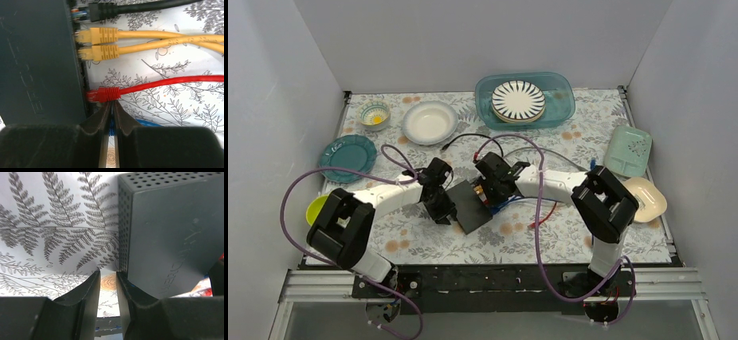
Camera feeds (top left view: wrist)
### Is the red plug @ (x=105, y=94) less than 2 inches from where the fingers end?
yep

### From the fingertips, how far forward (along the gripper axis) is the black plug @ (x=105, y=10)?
0.025 metres

